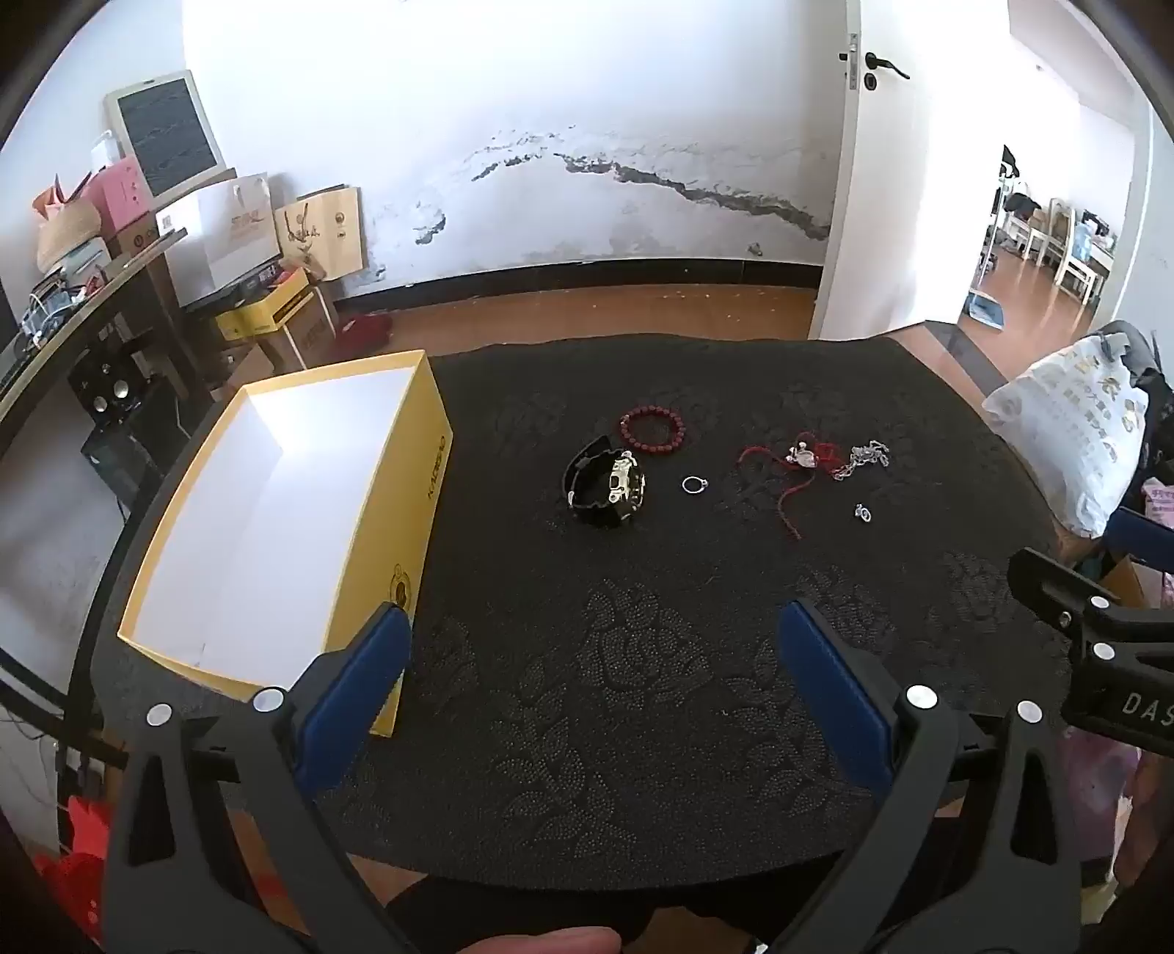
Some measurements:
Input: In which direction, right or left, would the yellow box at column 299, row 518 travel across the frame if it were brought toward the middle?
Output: right
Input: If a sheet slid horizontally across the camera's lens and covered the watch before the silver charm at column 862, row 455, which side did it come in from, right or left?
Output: left
